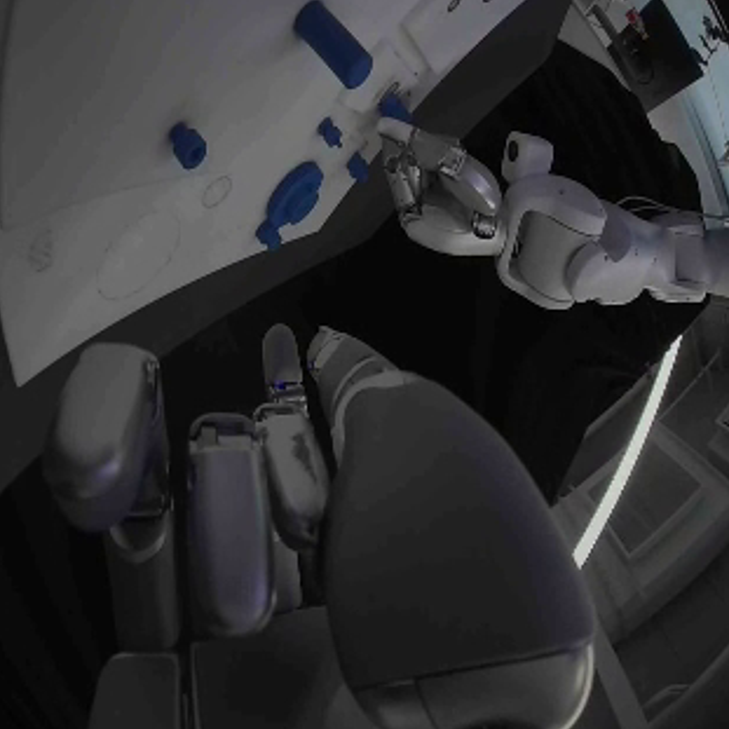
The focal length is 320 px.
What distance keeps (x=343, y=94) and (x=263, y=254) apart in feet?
0.653

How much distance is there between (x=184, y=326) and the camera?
33.3cm

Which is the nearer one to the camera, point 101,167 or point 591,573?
point 101,167

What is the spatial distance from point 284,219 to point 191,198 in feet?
0.387

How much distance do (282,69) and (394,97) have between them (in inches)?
6.57

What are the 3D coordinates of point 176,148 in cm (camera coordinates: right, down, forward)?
(-8.1, -7.9, 11.5)

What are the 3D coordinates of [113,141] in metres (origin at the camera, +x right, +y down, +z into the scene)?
(-0.095, -0.074, 0.090)

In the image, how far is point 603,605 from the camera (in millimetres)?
1525

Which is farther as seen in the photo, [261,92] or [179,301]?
[179,301]

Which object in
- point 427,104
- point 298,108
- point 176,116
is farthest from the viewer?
point 427,104

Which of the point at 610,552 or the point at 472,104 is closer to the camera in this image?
the point at 472,104

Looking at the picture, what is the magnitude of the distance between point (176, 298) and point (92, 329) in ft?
0.327

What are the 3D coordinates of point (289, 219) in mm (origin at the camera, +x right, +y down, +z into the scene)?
(-71, -114, 291)

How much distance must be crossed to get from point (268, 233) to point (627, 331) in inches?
53.94

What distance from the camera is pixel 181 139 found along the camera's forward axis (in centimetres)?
11.4

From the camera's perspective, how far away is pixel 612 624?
4.733 ft

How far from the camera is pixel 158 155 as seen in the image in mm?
116

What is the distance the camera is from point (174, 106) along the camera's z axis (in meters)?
0.104

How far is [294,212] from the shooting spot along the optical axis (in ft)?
0.937

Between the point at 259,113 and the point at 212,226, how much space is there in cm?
9.9

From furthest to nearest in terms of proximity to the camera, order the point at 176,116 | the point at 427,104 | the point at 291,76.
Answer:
the point at 427,104 > the point at 291,76 > the point at 176,116

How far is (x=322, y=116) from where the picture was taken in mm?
228

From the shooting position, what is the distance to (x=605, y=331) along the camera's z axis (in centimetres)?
102.9
